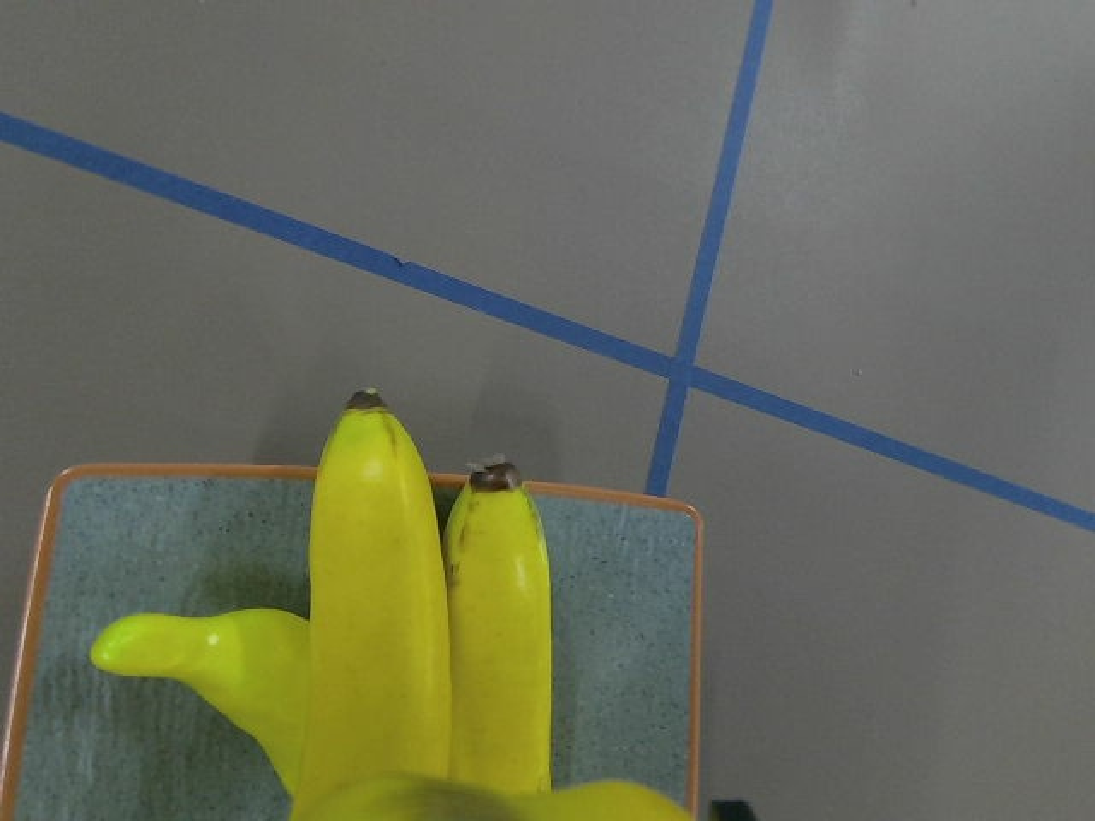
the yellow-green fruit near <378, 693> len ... 4 inches
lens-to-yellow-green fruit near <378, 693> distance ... 8 inches
